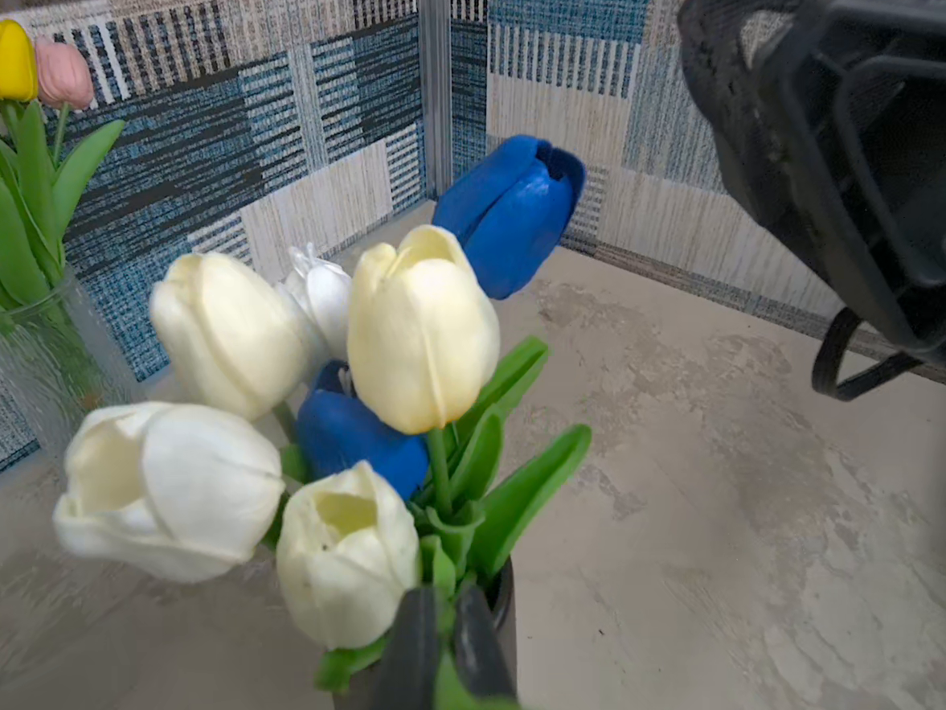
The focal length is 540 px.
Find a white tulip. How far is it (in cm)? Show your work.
Location: (350, 567)
Opposite edges: (280, 589), (415, 530)
Size in pixels = √((415 − 280)² + (589 − 530)²) = 147 px
Physical size ≈ 3.1 cm
Depth = focal length × physical size / size in pixels = 540 × 3.1 / 147 = 11.4 cm
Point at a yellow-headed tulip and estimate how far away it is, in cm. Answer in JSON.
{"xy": [2, 54], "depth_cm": 32.2}
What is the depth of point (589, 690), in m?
0.354
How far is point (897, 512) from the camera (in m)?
0.444
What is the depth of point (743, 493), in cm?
46.1
